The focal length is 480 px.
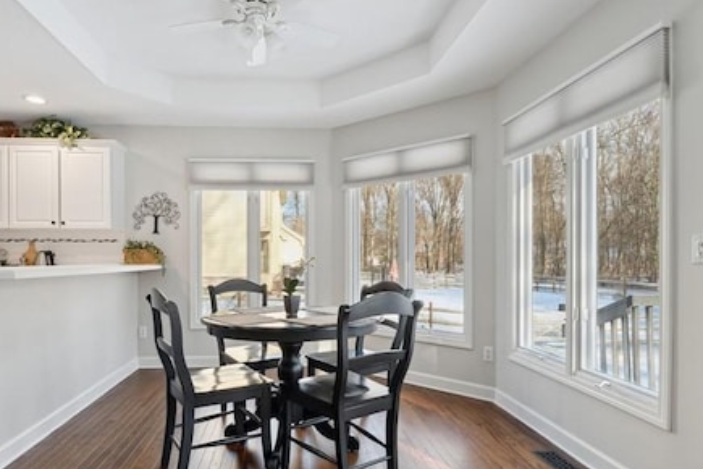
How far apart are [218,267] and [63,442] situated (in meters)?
2.36

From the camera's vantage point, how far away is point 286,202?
16.1ft

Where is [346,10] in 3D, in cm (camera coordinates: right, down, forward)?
(-5, -141, 314)

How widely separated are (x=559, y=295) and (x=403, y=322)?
1276mm

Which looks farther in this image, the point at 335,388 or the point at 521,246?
the point at 521,246

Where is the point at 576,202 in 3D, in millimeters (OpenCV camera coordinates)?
(1297, -173, 2937)

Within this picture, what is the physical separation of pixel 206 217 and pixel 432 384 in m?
2.73

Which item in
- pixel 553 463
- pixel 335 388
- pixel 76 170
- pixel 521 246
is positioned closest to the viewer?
pixel 335 388

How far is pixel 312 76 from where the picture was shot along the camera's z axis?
4.24 metres

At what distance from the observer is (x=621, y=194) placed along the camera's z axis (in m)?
2.65

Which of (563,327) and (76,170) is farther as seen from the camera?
(76,170)

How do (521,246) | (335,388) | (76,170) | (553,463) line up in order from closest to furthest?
(335,388)
(553,463)
(521,246)
(76,170)

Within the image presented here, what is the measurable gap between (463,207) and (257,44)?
2.11 metres

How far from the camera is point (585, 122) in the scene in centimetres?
273

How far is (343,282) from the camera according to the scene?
15.6ft

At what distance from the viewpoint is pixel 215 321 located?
2.50m

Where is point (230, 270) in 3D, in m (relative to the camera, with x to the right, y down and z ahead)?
(-1.27, 0.38, 4.84)

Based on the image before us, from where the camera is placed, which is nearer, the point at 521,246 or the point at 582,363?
the point at 582,363

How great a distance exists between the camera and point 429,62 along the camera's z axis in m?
3.59

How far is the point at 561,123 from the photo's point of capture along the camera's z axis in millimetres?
2963

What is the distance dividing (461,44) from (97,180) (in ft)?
11.0

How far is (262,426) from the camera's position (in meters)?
2.35

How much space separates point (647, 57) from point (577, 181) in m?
0.78
